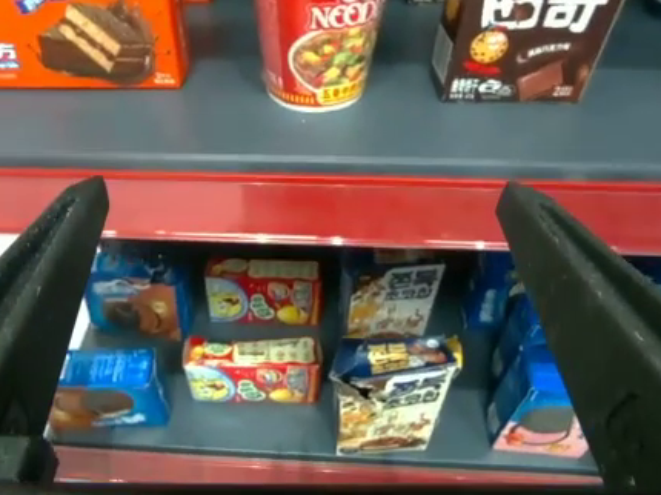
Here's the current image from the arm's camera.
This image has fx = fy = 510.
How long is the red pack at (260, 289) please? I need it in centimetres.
15.6
